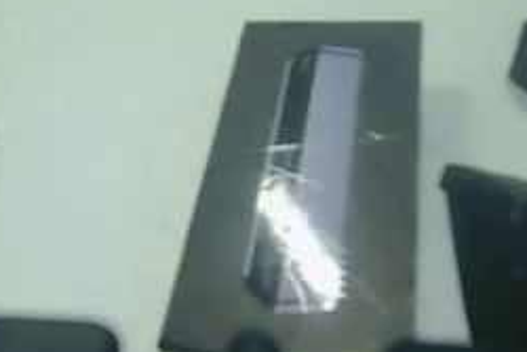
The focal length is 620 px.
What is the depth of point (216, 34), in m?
0.233
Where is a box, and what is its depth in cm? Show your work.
Location: (298, 249)
Endpoints: (198, 195), (415, 200)
Span in the image = √((415 - 198)² + (200 - 195)²) = 217 px
Physical span ≈ 5.2 cm
Depth = focal length × physical span / span in the image = 620 × 5.2 / 217 = 14.9 cm
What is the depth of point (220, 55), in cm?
22.5
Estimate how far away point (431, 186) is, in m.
0.177
